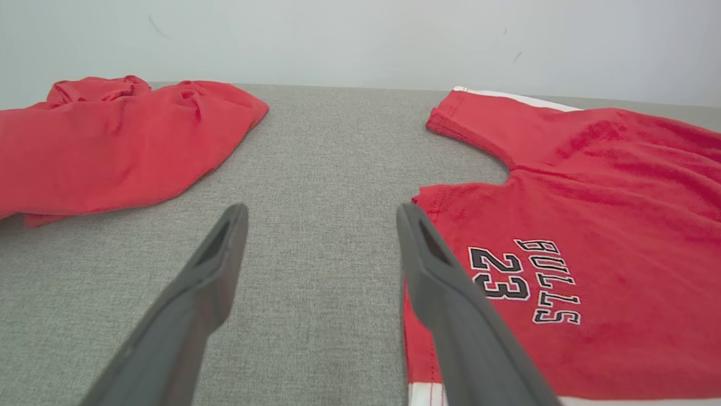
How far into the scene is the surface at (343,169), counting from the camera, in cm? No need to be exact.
30 cm, roughly.
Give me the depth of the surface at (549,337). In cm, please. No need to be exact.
About 21 cm from the camera.
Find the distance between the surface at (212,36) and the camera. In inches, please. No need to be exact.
The depth is 21 in.
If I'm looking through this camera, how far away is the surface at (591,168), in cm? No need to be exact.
Close to 32 cm.
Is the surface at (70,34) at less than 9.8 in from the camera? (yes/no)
No
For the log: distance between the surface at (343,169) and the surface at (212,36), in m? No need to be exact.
0.39 m or so.
